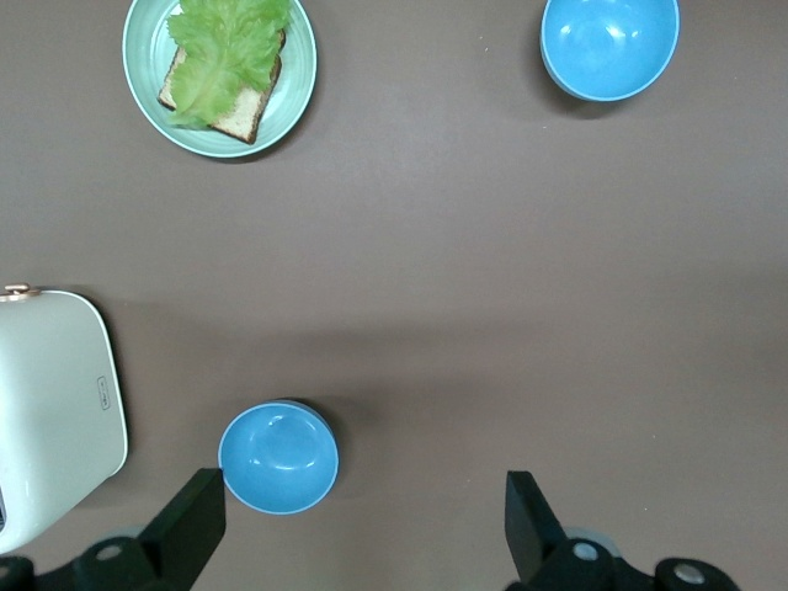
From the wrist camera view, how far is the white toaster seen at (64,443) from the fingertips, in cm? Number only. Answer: 45
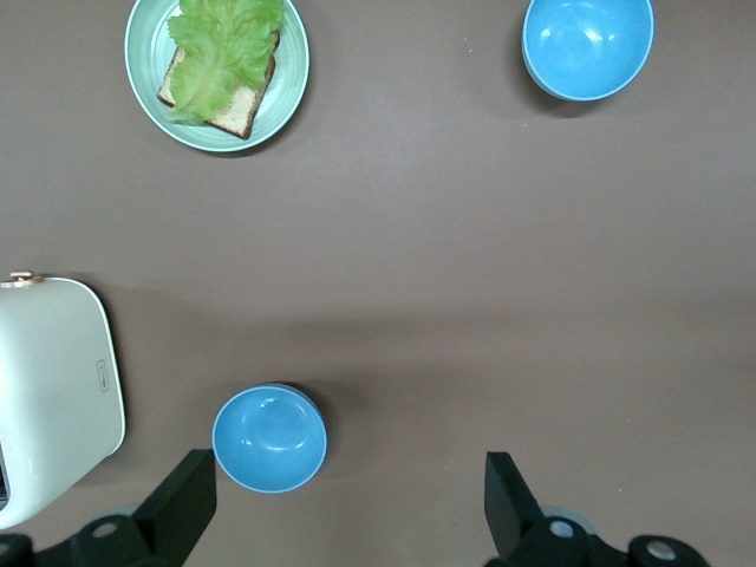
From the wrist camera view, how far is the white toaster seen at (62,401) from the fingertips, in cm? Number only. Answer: 44
